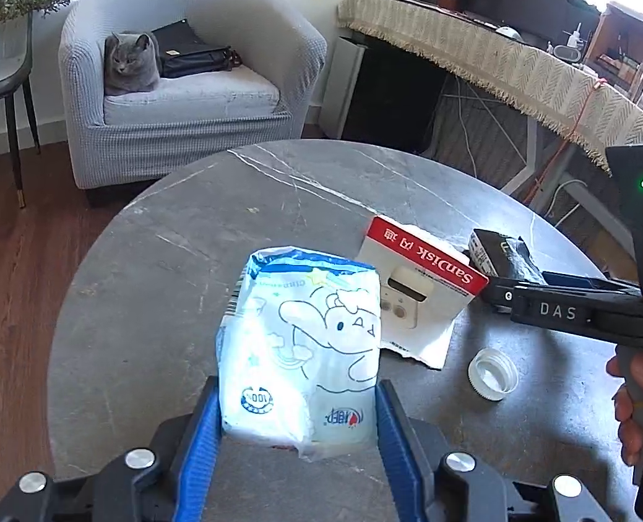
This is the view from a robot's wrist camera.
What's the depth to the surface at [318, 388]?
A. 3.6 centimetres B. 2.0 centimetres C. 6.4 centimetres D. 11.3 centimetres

D

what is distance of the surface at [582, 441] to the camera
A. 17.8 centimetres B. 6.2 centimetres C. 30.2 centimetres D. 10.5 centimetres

A

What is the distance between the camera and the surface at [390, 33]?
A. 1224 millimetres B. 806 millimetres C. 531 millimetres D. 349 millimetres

A

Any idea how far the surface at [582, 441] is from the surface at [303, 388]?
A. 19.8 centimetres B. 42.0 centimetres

A

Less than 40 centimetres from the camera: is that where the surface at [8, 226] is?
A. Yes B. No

B

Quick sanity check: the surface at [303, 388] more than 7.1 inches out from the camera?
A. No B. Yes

A

